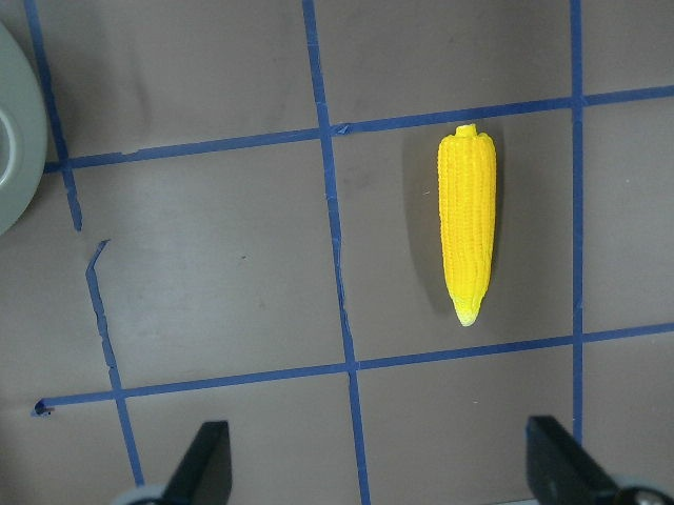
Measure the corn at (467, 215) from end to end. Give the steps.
Real span: about 18.7 cm
Edge pixels: (467, 125), (467, 325)
Span in pixels = 325 - 125 = 200 px
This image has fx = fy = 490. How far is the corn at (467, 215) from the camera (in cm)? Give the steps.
Depth = focal length * real span / span in pixels = 490 * 18.7 / 200 = 45.8 cm
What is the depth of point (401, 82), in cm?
44.5
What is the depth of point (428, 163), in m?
0.462
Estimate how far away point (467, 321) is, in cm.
47.1
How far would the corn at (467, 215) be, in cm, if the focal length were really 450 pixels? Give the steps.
Depth = focal length * real span / span in pixels = 450 * 18.7 / 200 = 42.1 cm
